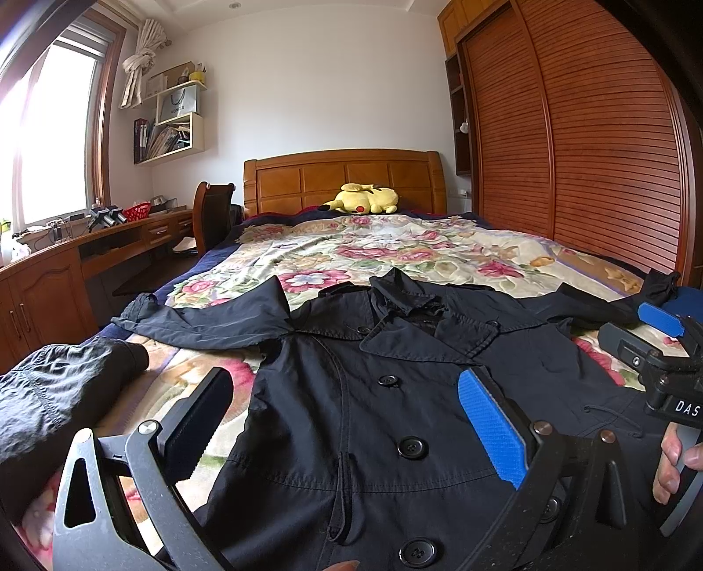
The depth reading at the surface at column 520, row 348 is 0.31m.
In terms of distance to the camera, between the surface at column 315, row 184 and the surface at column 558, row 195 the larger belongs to the surface at column 315, row 184.
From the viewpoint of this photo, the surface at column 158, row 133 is 1.33m away.
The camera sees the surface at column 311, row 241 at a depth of 1.10m.
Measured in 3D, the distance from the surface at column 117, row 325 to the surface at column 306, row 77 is 1.94m.
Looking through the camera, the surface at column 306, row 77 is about 1.47m away.
